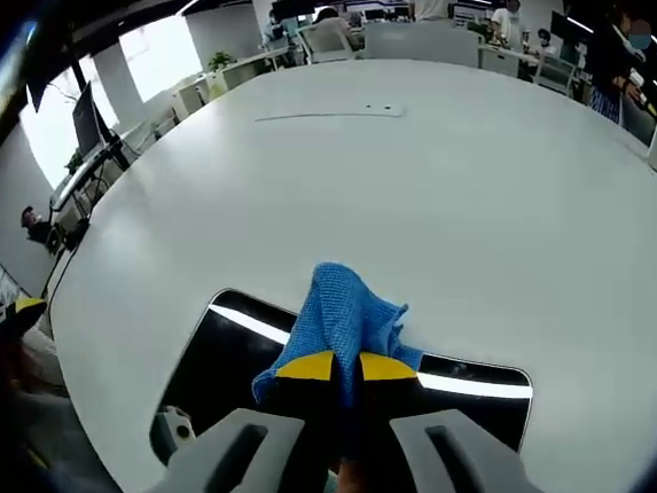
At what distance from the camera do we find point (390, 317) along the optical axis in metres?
0.116

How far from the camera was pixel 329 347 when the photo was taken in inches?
4.26

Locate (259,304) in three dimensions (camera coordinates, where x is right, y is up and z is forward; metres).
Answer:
(-0.049, -0.041, 0.164)

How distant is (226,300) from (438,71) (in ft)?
2.620

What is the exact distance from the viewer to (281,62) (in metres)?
3.243

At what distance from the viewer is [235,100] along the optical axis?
63.5cm

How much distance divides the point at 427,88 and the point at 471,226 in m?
0.421

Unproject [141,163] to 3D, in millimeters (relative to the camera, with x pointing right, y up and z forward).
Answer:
(-530, 234, 502)

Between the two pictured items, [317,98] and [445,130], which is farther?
[317,98]

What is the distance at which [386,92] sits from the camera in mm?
417

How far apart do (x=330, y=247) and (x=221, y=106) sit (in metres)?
0.729

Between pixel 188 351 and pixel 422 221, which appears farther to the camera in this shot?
pixel 422 221

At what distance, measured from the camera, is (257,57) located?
2901 mm

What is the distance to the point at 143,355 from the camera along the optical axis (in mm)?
153

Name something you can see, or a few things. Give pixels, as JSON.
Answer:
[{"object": "bright window", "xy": [158, 59]}]

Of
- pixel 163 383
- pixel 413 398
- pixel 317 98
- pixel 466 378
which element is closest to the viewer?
pixel 413 398

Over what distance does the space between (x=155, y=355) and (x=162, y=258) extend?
0.114m

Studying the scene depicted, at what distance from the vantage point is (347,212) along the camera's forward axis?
0.212 meters
